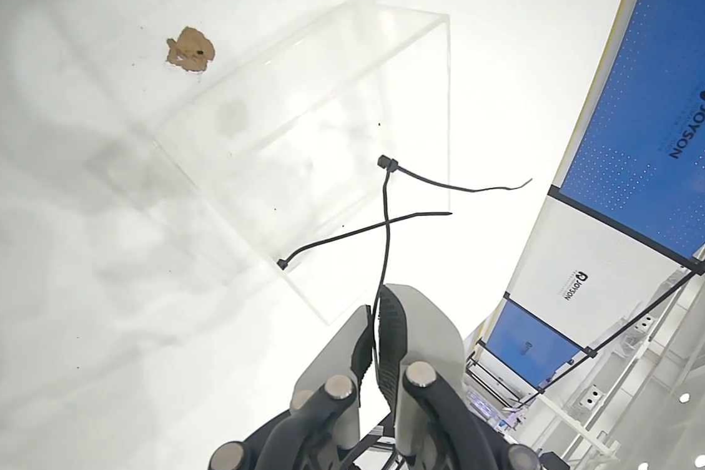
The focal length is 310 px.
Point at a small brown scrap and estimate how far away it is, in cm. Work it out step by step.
Location: (189, 49)
Endpoints: (181, 68), (198, 31)
Span in pixels = √((198 − 181)² + (68 − 31)²) = 41 px
True span ≈ 1.3 cm
Depth = focal length × true span ÷ span in pixels = 310 × 1.3 ÷ 41 = 9.8 cm
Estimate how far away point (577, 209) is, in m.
2.395
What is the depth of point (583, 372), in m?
4.350
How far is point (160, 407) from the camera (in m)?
0.166
